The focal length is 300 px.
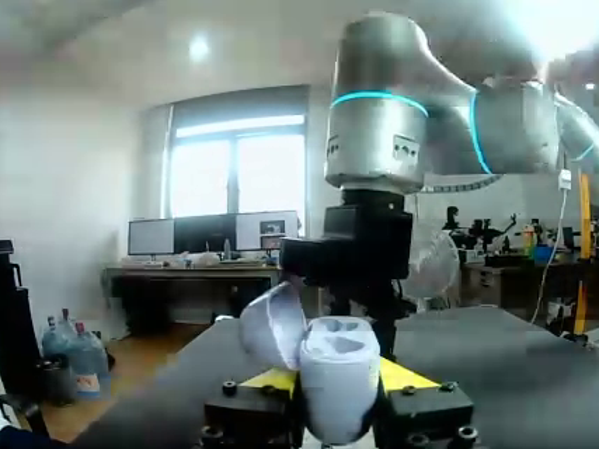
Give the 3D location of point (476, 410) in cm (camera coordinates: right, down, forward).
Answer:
(18.0, 19.4, 22.2)

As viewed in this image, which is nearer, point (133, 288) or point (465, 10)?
point (465, 10)

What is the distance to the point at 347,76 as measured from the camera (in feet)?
0.827

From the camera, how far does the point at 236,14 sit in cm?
182.4

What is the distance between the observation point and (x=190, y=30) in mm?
1916

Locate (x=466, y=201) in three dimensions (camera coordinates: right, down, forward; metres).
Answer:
(1.678, -0.263, 2.652)

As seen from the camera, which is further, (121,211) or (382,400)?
(121,211)

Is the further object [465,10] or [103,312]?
[103,312]

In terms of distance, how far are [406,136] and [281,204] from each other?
2.849 meters

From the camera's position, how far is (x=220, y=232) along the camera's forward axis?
2.667m

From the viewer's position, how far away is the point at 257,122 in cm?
310.6

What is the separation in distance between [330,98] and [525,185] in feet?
7.669

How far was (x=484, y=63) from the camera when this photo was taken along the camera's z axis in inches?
87.98

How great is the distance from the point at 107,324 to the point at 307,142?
2750mm

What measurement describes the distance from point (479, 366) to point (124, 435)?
1.478 ft

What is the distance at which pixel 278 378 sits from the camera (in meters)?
0.091

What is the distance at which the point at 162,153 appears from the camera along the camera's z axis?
314.3 centimetres
